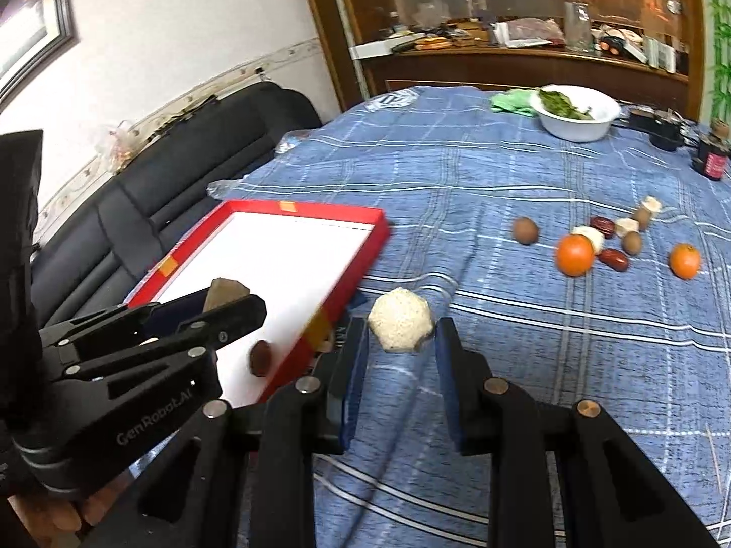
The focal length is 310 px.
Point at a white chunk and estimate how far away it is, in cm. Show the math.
Position in the image: (401, 321)
Edges: (387, 293), (416, 349)
Size in the image = √((416 - 387)² + (349 - 293)²) = 63 px
Real size ≈ 2.5 cm
Distance from the camera = focal length · real size / size in the image = 310 · 2.5 / 63 = 12.3 cm
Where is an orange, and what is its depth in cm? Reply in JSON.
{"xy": [574, 255], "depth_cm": 20.3}
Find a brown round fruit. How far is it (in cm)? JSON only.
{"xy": [524, 228], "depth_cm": 24.4}
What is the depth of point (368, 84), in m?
1.181
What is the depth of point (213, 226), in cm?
36.4
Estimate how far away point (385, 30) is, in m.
1.037
